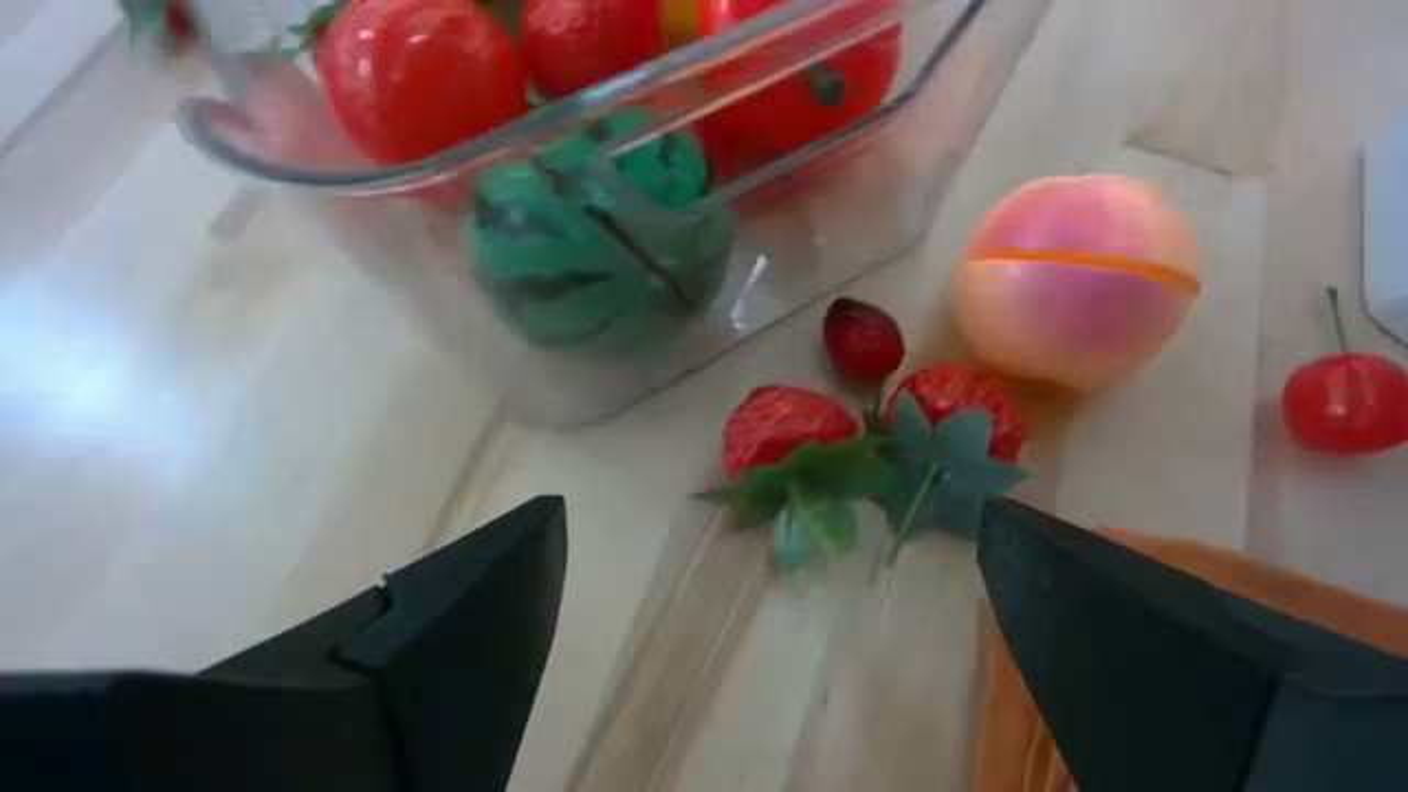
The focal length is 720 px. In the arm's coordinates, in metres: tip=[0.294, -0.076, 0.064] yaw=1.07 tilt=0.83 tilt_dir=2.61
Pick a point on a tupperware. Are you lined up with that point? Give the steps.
Tupperware: pixel (658, 262)
Spot straight below the gripper: (747, 616)
Offset right in the image ≈ -0.021 m
Offset up in the image ≈ 0.069 m
Image right, in the arm's axes = (cos(yaw), sin(yaw)) = (cos(1.07), sin(1.07)) = (0.480, 0.877)
Image up, in the arm's axes = (-sin(yaw), cos(yaw)) = (-0.877, 0.480)
Move = offset right × image right + offset up × image up = -0.021 × (0.480, 0.877) + 0.069 × (-0.877, 0.480) = (-0.071, 0.015) m
Goal = tip + move = (0.294, -0.076) + (-0.071, 0.015) = (0.223, -0.061) m
Length of the move = √((-0.071)² + 0.015²) = 0.073 m
Lined up (within 0.02 m)? 0.073 ≥ 0.02, so no
